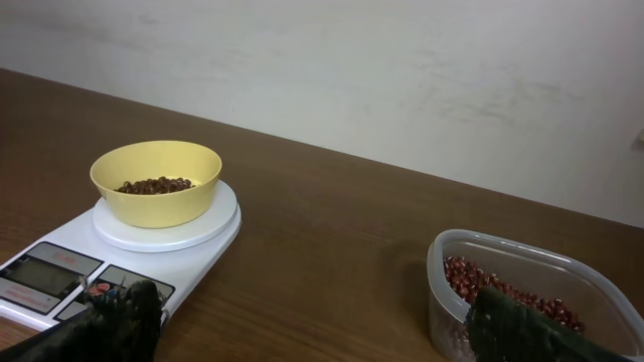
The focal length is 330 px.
Q: How far is the scale at 108,250 from where the picture was taken (millimeters)?
A: 298 mm
Q: What's the camera depth reading for the pale-yellow bowl at 171,159 (millimeters)?
A: 377 mm
Q: With the gripper opened to 250 mm, will the pale-yellow bowl at 171,159 fit between the fingers? (Y/N)
A: Y
